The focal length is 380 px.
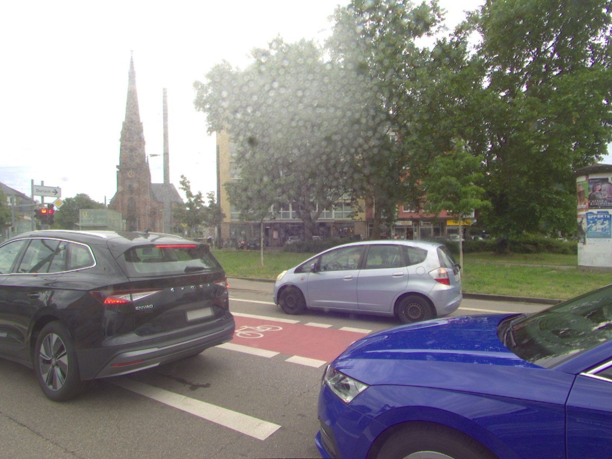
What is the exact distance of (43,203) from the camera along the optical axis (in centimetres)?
4636

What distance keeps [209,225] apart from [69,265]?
34215mm

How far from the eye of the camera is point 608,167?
596 inches

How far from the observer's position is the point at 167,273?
3783mm

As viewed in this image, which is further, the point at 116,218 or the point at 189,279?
the point at 116,218

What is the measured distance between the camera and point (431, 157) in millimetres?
25087

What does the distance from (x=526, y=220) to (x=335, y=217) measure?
93.9 feet

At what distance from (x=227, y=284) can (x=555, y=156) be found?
23161 mm

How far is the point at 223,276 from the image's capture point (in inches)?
168

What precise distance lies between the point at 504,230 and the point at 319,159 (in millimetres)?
14253

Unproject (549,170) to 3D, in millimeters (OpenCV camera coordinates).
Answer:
(15873, -3683, 25047)

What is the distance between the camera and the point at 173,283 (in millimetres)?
3638

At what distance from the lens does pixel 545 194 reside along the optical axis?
23.1 meters

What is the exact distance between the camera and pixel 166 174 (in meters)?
22.7

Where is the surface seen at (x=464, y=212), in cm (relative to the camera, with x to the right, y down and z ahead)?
(577, -59, 1388)

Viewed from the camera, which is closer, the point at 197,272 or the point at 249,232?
the point at 197,272

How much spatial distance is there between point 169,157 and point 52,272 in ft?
67.3

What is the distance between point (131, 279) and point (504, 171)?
1105 inches

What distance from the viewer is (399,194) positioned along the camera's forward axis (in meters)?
33.5

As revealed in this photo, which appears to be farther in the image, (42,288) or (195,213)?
(195,213)

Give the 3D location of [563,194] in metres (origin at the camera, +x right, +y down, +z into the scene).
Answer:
(16.52, -2.17, 24.70)

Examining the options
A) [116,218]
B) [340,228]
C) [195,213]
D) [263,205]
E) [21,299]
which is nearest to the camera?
[21,299]

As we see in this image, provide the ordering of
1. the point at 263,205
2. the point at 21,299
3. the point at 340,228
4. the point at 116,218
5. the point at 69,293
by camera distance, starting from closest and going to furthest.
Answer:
1. the point at 69,293
2. the point at 21,299
3. the point at 263,205
4. the point at 116,218
5. the point at 340,228
